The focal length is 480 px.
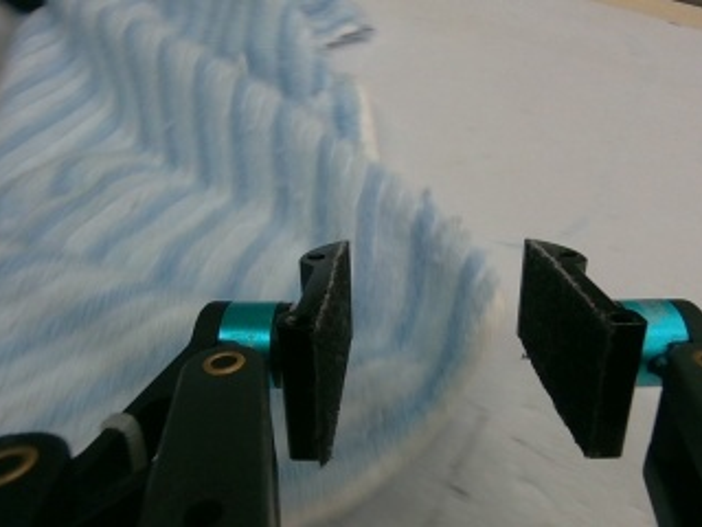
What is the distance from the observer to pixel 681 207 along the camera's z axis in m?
0.18

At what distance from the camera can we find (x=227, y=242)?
0.17 meters

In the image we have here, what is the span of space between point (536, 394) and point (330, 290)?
0.296 feet

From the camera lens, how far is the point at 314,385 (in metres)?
0.07

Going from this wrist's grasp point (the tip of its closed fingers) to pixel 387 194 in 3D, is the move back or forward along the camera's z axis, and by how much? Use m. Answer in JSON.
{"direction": "forward", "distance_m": 0.059}

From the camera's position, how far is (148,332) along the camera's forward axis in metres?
0.13

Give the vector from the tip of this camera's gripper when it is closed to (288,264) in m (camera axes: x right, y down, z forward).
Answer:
(-0.037, -0.006, 0.045)

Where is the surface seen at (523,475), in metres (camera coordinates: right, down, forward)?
(0.047, 0.058, 0.127)

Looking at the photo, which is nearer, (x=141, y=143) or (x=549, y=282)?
(x=549, y=282)

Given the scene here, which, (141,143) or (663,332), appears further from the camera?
(141,143)

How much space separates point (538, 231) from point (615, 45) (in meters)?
0.15

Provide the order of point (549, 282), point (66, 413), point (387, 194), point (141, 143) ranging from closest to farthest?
point (549, 282) → point (66, 413) → point (387, 194) → point (141, 143)

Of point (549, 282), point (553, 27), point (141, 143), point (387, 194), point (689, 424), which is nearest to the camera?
point (689, 424)

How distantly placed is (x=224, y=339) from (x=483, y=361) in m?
0.09

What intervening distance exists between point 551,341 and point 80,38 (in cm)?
24.4

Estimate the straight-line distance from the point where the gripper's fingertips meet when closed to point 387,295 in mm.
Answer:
40

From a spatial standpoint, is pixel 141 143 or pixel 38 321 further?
pixel 141 143

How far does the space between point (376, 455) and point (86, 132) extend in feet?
0.59

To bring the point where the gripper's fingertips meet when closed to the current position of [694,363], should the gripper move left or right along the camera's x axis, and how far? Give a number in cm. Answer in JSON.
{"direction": "right", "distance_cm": 3.1}

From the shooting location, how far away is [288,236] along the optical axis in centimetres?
16.8

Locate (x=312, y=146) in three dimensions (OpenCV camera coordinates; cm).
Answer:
(-1.4, -4.5, 18.3)

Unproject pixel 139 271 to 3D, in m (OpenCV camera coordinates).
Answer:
(-0.068, 0.002, 0.160)

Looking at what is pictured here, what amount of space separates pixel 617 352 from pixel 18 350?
0.488 feet

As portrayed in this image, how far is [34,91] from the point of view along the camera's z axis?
0.713 ft

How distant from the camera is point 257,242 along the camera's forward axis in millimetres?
166

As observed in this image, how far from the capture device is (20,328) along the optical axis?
14.5 centimetres

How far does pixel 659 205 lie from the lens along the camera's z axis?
0.18 metres
